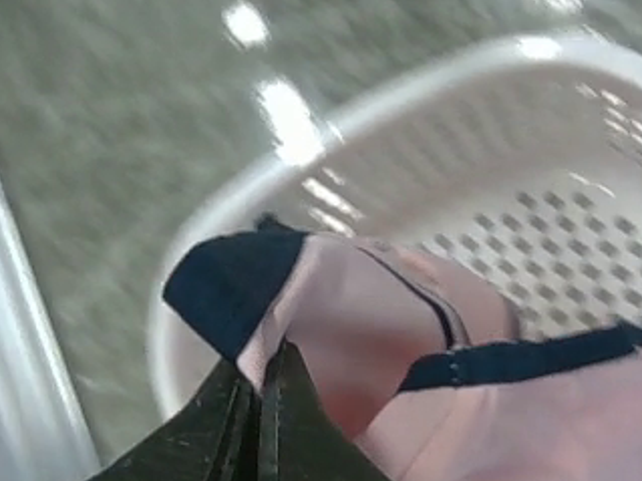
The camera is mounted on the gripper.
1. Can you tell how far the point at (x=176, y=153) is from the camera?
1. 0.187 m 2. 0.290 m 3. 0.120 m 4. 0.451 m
4. 0.451 m
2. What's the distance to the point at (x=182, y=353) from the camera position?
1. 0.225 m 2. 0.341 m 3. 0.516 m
2. 0.341 m
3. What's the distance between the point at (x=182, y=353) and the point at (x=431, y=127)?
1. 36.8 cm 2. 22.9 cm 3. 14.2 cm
3. 14.2 cm
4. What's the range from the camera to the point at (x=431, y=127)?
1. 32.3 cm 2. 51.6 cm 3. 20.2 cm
1. 32.3 cm
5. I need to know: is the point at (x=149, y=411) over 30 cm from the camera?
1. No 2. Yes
2. Yes
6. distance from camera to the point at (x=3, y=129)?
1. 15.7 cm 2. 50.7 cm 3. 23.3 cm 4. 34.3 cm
2. 50.7 cm
